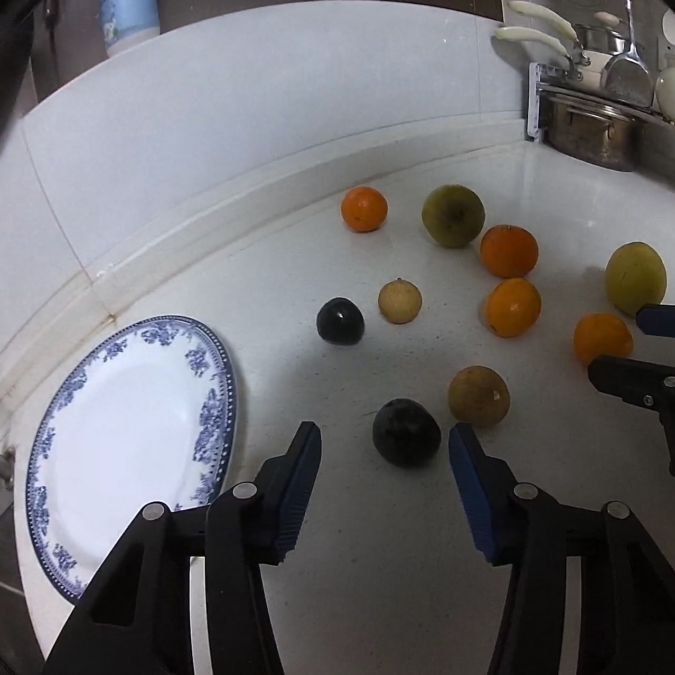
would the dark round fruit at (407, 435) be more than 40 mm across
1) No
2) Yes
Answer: 1
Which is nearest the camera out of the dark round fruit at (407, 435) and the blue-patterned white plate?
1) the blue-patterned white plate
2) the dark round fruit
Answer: 2
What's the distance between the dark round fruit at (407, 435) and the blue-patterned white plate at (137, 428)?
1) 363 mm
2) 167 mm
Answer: 2
